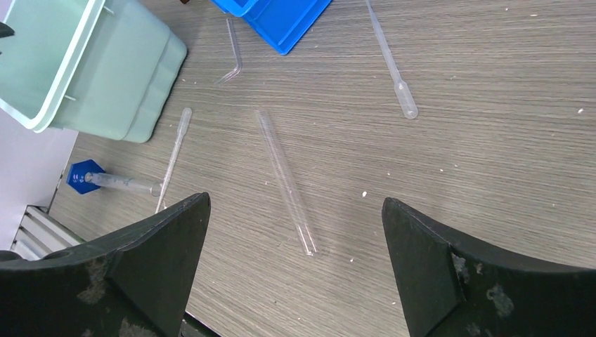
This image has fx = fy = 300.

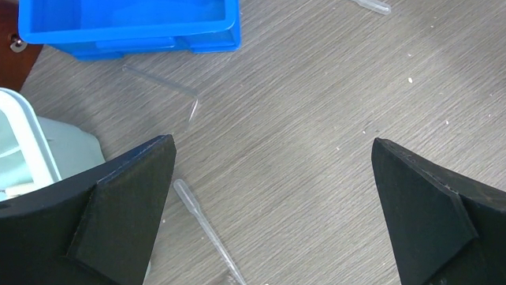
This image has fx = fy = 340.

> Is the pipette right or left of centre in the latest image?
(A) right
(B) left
A
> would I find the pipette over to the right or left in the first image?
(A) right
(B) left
A
